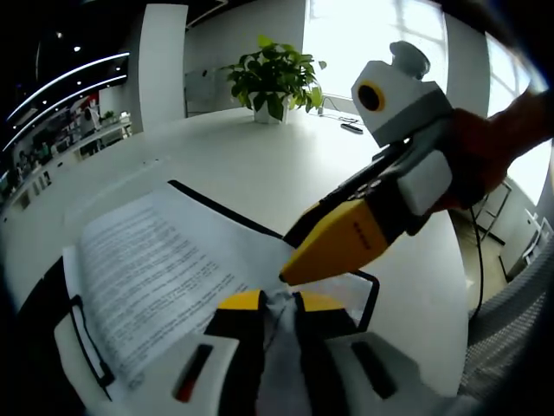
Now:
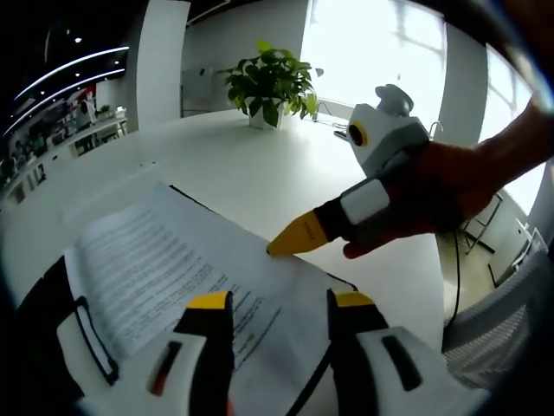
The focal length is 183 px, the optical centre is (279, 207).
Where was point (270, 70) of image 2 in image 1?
[273, 66]
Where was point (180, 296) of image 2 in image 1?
[179, 295]
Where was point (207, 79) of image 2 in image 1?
[210, 80]
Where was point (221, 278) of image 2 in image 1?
[226, 277]
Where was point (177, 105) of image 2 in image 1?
[182, 107]
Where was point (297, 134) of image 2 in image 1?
[303, 128]
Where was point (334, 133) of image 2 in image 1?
[341, 125]
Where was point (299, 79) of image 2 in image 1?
[302, 72]
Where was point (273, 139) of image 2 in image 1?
[279, 133]
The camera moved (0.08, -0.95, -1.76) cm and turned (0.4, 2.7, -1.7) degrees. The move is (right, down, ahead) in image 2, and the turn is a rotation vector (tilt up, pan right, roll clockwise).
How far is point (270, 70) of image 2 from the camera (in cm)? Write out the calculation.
Match in image 1: (273, 66)
Lens distortion: too large to triangulate
Depth: about 51.5 cm
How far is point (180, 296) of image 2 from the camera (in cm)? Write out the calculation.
Match in image 1: (179, 295)
Lens distortion: too large to triangulate
Depth: about 12.5 cm
